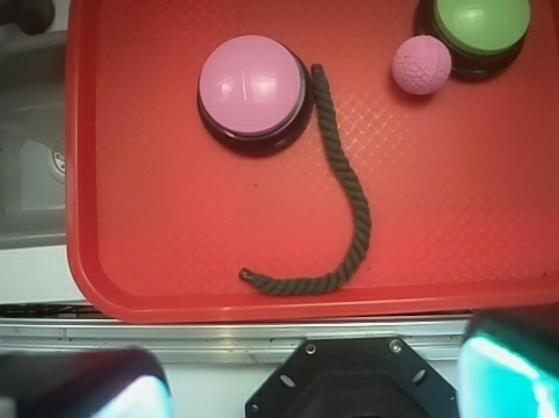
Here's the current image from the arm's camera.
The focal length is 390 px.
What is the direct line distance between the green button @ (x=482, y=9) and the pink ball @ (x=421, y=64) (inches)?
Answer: about 2.4 inches
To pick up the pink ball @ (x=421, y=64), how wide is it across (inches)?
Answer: about 1.7 inches
